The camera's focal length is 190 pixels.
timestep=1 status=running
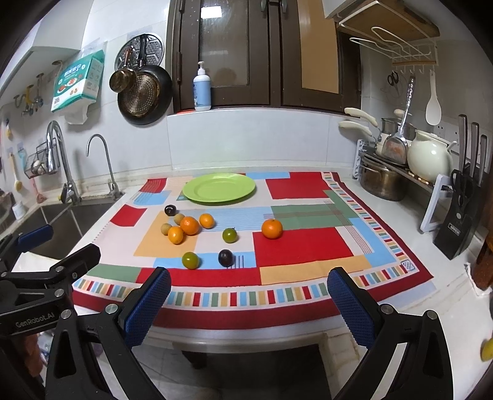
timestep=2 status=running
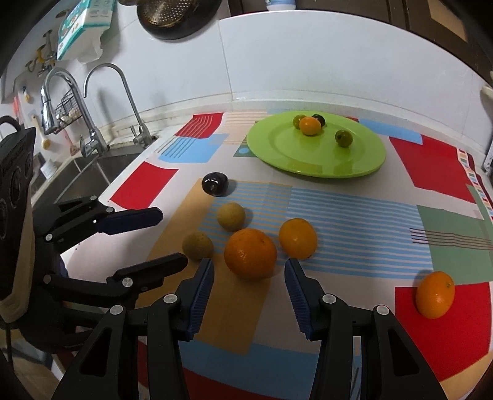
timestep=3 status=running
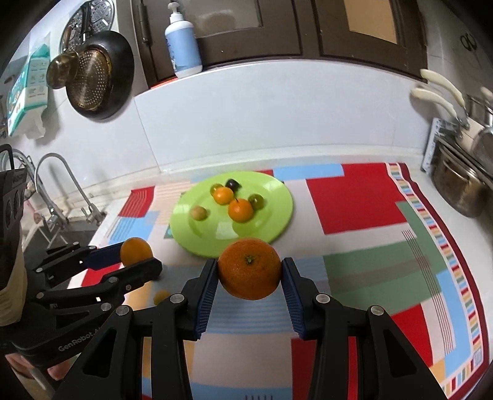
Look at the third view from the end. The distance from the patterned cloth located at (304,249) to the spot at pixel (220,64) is 691 mm.
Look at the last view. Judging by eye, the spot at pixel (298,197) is 351 mm from the camera.
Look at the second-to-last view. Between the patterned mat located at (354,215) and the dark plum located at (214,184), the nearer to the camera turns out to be the patterned mat.
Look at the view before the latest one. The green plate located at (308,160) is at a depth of 243 mm.
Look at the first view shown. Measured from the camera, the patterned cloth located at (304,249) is 340 mm away.
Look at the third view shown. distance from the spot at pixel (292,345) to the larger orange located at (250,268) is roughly 140 mm
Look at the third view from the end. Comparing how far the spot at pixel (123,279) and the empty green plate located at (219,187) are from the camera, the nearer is the spot at pixel (123,279).
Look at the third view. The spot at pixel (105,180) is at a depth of 447 mm.
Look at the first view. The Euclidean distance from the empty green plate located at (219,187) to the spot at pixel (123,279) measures 399 mm.
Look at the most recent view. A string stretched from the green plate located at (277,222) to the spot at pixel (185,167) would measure 264 mm.
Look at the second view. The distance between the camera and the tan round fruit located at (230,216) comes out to 175 mm.
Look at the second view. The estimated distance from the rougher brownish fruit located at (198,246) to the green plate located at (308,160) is 181 mm.
